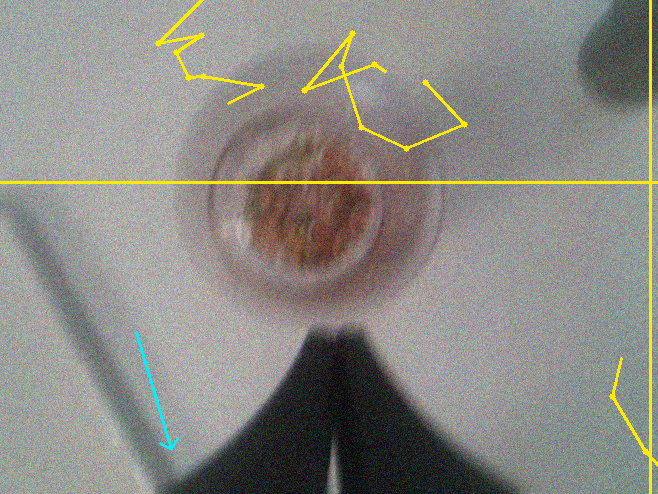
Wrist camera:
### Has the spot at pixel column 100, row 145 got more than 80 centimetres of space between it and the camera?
no

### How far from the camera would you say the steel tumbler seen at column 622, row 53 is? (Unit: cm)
about 29.0 centimetres

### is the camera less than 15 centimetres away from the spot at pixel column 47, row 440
no

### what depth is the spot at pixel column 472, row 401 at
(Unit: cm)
about 31.6 centimetres

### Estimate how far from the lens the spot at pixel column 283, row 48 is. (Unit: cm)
about 34.7 centimetres

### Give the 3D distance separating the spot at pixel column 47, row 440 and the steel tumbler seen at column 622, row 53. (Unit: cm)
about 41.7 centimetres

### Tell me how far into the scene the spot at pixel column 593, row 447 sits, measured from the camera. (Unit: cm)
about 31.1 centimetres

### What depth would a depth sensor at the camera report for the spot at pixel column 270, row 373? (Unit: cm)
about 32.2 centimetres

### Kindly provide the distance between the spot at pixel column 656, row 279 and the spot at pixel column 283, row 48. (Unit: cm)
about 28.5 centimetres

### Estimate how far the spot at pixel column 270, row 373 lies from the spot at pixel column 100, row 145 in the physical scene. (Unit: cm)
about 19.0 centimetres

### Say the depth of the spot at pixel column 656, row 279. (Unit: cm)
about 32.3 centimetres

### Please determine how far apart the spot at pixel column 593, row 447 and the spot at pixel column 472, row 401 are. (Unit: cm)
about 7.7 centimetres

